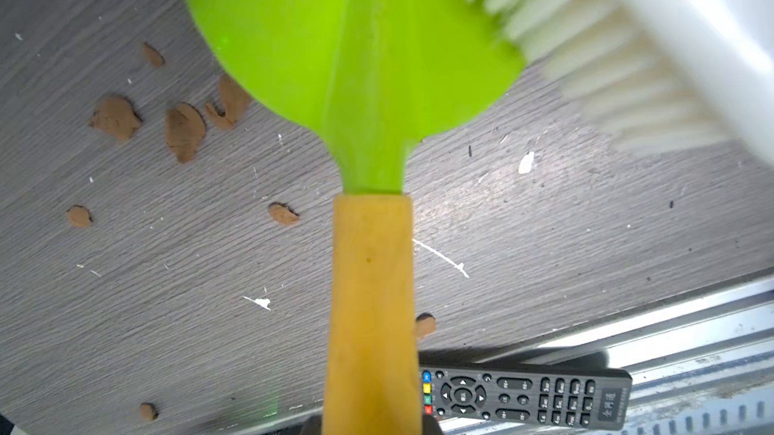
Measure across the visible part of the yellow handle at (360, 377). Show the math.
True size ≈ 1.8 cm
Edges: (327, 377), (419, 377)
Size in pixels = 419 - 327 = 92 px
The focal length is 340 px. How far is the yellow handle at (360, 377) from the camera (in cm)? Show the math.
Distance = focal length · true size / size in pixels = 340 · 1.8 / 92 = 6.7 cm
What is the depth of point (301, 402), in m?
0.275
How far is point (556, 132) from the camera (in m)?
0.173
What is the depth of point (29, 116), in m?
0.190
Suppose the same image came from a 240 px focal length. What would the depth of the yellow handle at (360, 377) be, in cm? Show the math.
Distance = focal length · true size / size in pixels = 240 · 1.8 / 92 = 4.7 cm
